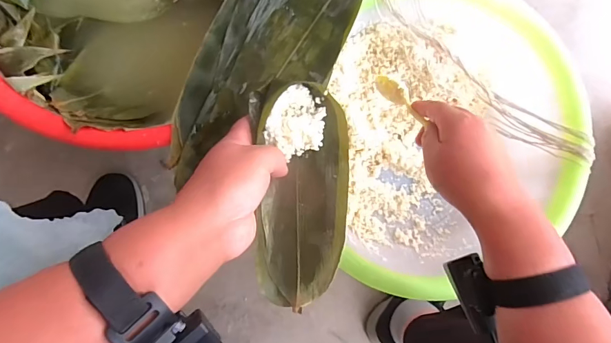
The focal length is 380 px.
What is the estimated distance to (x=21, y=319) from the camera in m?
0.23

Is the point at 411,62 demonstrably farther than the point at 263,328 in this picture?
No

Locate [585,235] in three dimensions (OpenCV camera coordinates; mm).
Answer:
(604, 139, 831)

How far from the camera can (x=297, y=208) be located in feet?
1.11

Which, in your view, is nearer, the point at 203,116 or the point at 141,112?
the point at 203,116

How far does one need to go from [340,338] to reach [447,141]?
0.56m

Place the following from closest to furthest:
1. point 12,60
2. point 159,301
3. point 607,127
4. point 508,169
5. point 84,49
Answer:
1. point 159,301
2. point 508,169
3. point 12,60
4. point 84,49
5. point 607,127

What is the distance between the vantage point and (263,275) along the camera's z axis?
1.059ft

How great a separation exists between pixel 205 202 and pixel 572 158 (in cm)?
42.3

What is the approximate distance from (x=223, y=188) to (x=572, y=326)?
262 mm

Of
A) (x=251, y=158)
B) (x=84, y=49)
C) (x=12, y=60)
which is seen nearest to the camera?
(x=251, y=158)

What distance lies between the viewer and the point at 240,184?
27.5 cm

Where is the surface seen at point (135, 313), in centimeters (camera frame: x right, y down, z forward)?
(-10.4, 8.7, 23.5)

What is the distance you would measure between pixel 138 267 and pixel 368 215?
34.2 cm

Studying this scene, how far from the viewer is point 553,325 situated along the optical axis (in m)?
0.28

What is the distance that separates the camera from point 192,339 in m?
0.28

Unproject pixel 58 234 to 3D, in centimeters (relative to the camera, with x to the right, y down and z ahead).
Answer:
(-21.1, 5.4, 32.9)

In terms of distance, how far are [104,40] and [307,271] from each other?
0.36 metres

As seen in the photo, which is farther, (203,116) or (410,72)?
(410,72)

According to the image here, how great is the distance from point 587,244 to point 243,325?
2.447 ft

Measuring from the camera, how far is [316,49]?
1.356 feet

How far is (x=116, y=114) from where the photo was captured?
43.3cm

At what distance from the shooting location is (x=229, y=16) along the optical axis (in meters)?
0.41
